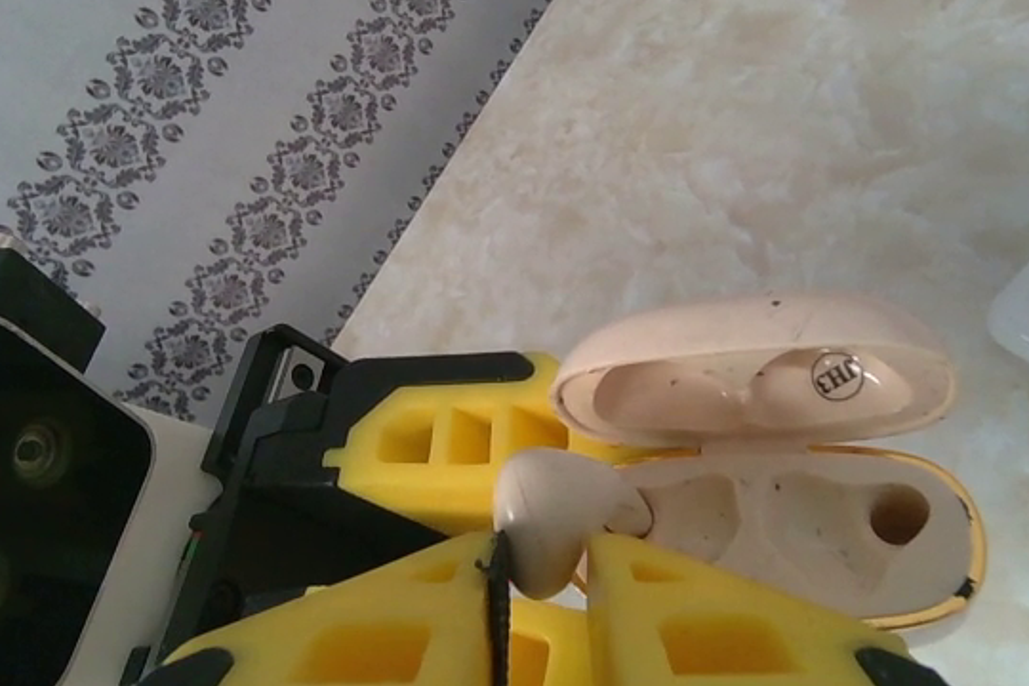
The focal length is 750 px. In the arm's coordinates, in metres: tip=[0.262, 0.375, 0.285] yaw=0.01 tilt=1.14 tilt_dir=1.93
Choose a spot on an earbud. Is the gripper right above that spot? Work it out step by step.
Earbud: pixel (547, 517)
Spot straight below the gripper: (548, 569)
Error right in the image: about 0.004 m
Error up in the image: about 0.005 m
Image right, in the arm's axes = (cos(yaw), sin(yaw)) = (cos(0.01), sin(0.01)) = (1.000, 0.010)
Image up, in the arm's axes = (-sin(yaw), cos(yaw)) = (-0.010, 1.000)
Move = error right * image right + error up * image up = 0.004 * (1.000, 0.010) + 0.005 * (-0.010, 1.000) = (0.004, 0.005) m
Target = tip + move = (0.262, 0.375) + (0.004, 0.005) = (0.266, 0.380) m
Distance to move = sqrt(0.004^2 + 0.005^2) = 0.006 m
Lined up (within 0.02 m)? 0.006 < 0.02, so yes
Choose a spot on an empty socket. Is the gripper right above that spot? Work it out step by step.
Empty socket: pixel (900, 517)
Spot straight below the gripper: (548, 569)
Error right in the image: about 0.035 m
Error up in the image: about 0.008 m
Image right, in the arm's axes = (cos(yaw), sin(yaw)) = (cos(0.01), sin(0.01)) = (1.000, 0.010)
Image up, in the arm's axes = (-sin(yaw), cos(yaw)) = (-0.010, 1.000)
Move = error right * image right + error up * image up = 0.035 * (1.000, 0.010) + 0.008 * (-0.010, 1.000) = (0.035, 0.008) m
Target = tip + move = (0.262, 0.375) + (0.035, 0.008) = (0.297, 0.383) m
Distance to move = sqrt(0.035^2 + 0.008^2) = 0.036 m
Lined up (within 0.02 m)? 0.036 >= 0.02, so no
